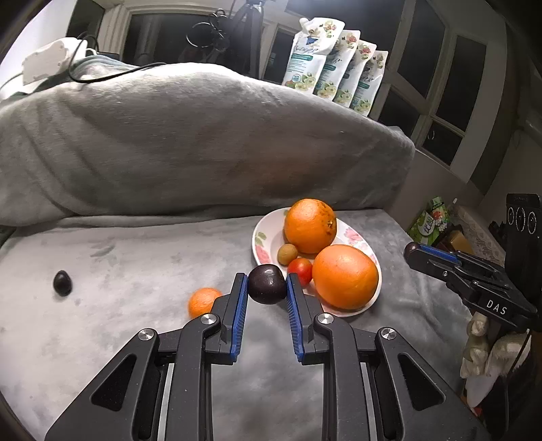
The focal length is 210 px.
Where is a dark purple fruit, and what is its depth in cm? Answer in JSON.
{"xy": [267, 287], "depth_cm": 11.2}
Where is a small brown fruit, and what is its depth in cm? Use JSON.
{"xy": [287, 253], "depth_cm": 24.9}
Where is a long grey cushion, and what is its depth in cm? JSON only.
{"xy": [203, 136], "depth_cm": 20.5}
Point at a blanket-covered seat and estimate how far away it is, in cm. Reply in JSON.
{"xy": [136, 258], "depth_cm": 20.6}
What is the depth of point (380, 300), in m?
0.247
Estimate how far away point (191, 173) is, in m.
0.231
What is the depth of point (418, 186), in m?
0.515
